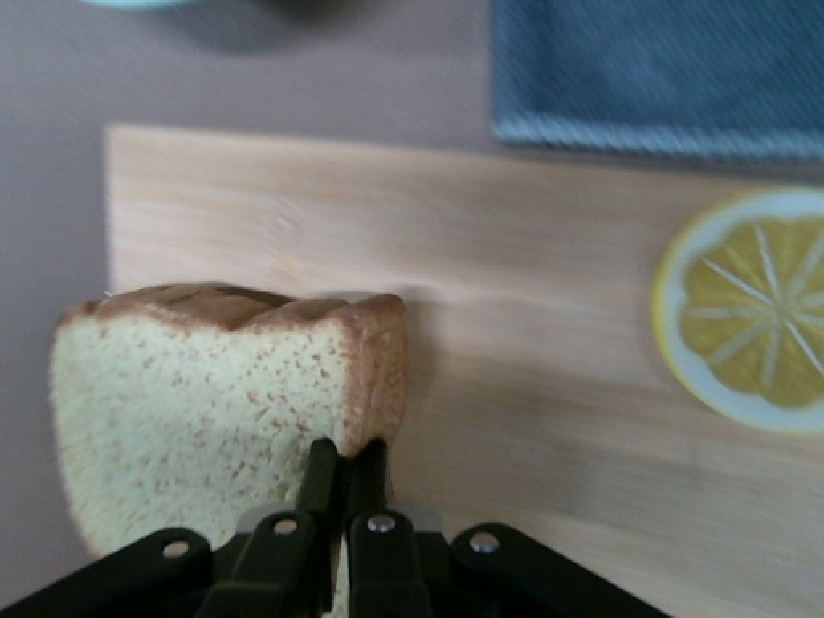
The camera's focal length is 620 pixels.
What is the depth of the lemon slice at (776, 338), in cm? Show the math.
Physical span ≈ 5.9 cm
Endpoints: (776, 190), (776, 429)
Span in the image = 429 - 190 = 239 px
Distance = focal length * physical span / span in the image = 620 * 5.9 / 239 = 15.3 cm
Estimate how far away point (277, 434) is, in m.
0.161
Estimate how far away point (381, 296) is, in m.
0.171
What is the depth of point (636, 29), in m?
0.155
